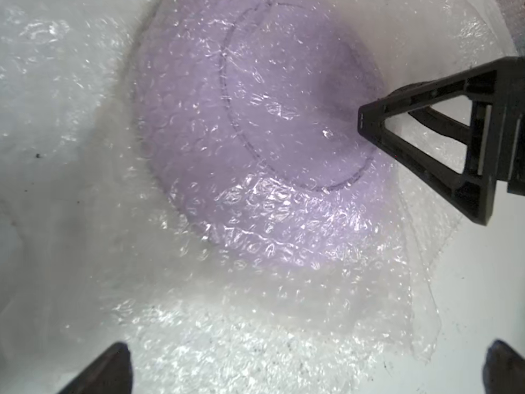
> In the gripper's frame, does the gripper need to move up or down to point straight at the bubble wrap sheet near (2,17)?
Up.
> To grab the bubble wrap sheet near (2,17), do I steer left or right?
Left.
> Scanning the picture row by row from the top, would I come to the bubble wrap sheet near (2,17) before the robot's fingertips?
Yes.
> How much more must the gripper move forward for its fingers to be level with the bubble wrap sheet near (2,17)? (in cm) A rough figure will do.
About 12 centimeters.
